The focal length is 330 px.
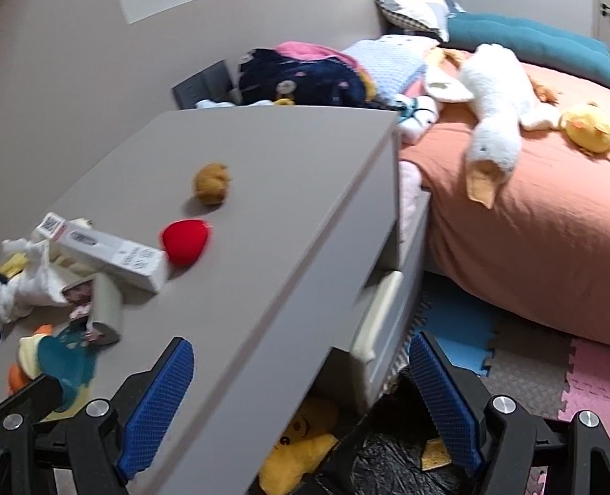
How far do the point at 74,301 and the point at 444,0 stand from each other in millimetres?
2206

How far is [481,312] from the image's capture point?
95.3 cm

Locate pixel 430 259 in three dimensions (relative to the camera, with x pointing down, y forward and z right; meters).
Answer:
(0.033, 0.917, 0.367)

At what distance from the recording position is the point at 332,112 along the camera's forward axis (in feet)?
1.40

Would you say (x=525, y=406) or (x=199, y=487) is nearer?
(x=199, y=487)

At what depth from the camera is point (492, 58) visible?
0.87m

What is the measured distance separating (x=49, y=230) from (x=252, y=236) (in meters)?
0.22

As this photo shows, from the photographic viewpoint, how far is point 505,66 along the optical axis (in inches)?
32.87

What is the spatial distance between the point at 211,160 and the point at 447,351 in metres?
0.86

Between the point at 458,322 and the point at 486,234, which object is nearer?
the point at 486,234

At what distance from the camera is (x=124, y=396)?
0.257 ft

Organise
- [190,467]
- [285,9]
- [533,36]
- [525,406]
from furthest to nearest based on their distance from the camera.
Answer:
[533,36] → [285,9] → [525,406] → [190,467]

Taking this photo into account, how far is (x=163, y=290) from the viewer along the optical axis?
25.9 centimetres

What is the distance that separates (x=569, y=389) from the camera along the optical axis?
0.68m

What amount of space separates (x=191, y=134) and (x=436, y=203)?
58.7 centimetres

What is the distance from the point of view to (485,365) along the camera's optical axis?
83.2cm

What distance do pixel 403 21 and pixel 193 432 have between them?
1.93 metres

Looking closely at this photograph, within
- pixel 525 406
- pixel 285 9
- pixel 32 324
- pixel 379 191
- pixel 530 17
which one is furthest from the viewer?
pixel 530 17

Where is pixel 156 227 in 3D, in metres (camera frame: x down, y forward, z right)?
(-0.021, 0.323, -0.157)

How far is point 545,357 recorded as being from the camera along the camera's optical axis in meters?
0.78

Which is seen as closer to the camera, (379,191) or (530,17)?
(379,191)

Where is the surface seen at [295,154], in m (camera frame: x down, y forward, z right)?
(-0.105, 0.364, -0.011)

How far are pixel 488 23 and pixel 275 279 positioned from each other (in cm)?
193.8
